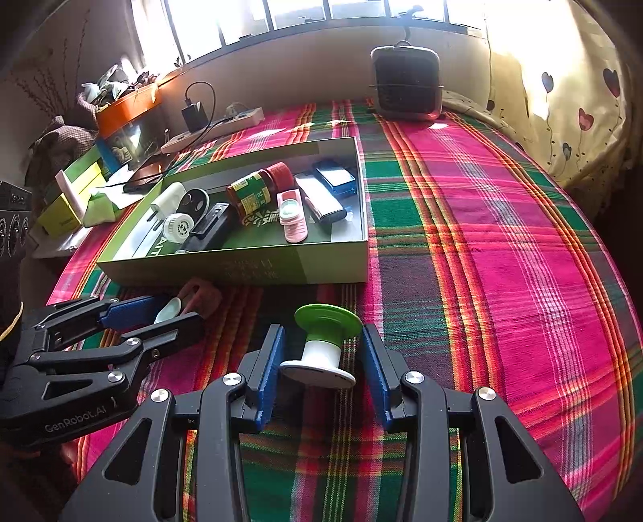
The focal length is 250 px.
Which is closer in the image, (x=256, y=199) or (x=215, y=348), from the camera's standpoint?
(x=215, y=348)

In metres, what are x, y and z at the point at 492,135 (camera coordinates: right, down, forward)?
(0.284, -0.219, 0.287)

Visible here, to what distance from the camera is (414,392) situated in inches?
2.76

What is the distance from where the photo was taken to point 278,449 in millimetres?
95

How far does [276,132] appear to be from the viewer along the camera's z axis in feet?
1.233

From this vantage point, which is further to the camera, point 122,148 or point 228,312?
point 122,148

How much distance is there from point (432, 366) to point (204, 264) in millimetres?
146

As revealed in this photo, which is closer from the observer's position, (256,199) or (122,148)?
(256,199)

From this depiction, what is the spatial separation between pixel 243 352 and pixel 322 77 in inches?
23.81

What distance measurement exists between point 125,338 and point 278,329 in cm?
8.0

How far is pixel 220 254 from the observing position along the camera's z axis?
0.453ft

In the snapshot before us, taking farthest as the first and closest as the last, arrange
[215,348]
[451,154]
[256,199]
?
[451,154] → [256,199] → [215,348]

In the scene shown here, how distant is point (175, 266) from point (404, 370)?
154mm

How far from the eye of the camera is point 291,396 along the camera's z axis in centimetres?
11.3

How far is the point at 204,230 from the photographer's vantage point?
0.174m

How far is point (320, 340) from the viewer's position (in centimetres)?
10.6

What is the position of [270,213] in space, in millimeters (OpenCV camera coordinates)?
(-44, -50, 211)

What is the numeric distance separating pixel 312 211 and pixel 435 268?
0.104 metres

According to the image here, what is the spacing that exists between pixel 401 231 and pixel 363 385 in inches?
4.41

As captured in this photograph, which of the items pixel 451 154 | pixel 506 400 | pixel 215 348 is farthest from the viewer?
pixel 451 154

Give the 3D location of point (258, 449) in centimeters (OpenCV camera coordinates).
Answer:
(-3.0, 8.9, 9.6)

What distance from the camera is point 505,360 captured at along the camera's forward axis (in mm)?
100

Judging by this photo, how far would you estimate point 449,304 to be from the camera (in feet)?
0.429
